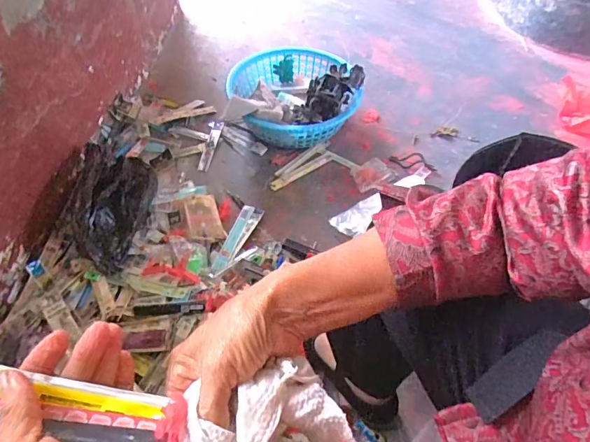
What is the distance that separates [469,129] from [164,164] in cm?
79.1

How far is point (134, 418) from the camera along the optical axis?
26.3cm

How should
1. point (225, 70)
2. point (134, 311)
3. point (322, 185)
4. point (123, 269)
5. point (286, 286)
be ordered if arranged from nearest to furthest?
point (286, 286) < point (134, 311) < point (123, 269) < point (322, 185) < point (225, 70)

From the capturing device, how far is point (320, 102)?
984 millimetres

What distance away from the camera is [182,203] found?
0.965 m

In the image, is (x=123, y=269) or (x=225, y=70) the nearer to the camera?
(x=123, y=269)

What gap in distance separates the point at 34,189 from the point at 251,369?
0.777 metres

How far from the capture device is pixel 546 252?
0.281 m

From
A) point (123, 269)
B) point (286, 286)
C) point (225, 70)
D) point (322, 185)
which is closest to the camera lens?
point (286, 286)

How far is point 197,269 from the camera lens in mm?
828

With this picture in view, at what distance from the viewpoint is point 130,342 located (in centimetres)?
71.9

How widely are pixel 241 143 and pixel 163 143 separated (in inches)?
7.65

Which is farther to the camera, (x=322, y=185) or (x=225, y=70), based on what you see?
(x=225, y=70)

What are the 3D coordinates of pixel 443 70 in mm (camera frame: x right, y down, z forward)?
(450, -456, 1312)

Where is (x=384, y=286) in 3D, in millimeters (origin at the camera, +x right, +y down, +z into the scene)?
(65, 47, 312)

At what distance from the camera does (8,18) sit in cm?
72.2

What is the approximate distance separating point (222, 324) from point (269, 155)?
0.805 meters

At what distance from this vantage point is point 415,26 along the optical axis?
146.2 centimetres

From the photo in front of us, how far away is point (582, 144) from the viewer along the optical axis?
1090 mm

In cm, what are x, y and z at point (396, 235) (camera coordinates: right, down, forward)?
(7.4, 1.0, 31.5)

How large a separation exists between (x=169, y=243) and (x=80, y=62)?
450 millimetres

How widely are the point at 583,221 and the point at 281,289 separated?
0.193 m

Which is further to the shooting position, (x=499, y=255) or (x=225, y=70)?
(x=225, y=70)
